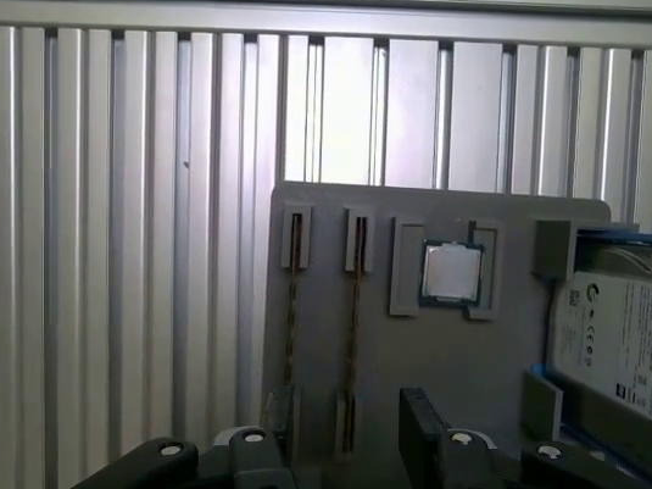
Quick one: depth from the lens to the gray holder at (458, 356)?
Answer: Its depth is about 293 mm.
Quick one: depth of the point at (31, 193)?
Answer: Its depth is about 286 mm.
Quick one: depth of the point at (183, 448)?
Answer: Its depth is about 102 mm.
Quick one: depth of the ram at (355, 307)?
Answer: Its depth is about 285 mm.
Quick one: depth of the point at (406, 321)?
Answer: Its depth is about 290 mm.
